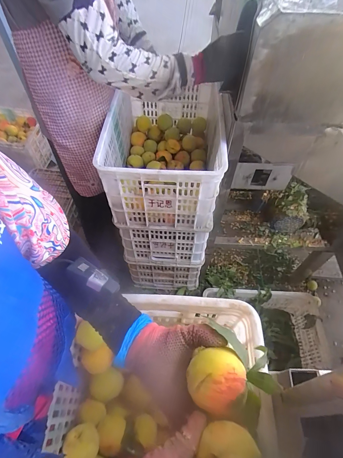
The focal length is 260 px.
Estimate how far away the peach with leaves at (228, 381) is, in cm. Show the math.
Edge pixels: (195, 349), (279, 392)
Real size ≈ 11.1 cm
Size in the image = √((279 - 195)² + (392 - 349)²) = 94 px
Distance = focal length × real size / size in the image = 260 × 11.1 / 94 = 30.7 cm
